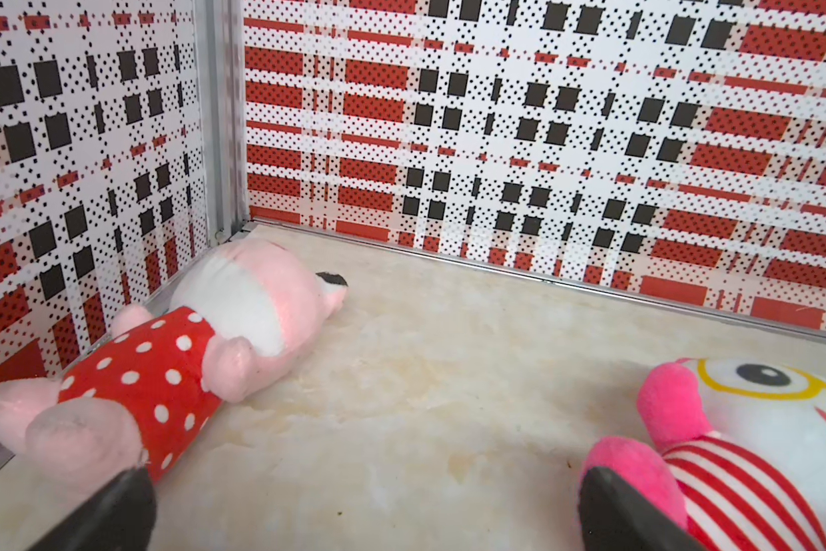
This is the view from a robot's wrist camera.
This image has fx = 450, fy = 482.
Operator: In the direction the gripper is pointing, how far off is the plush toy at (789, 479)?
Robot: 70 millimeters
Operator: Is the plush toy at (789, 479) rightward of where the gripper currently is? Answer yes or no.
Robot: yes
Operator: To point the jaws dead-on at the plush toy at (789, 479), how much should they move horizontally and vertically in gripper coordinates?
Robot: right by 190 millimeters, down by 92 millimeters
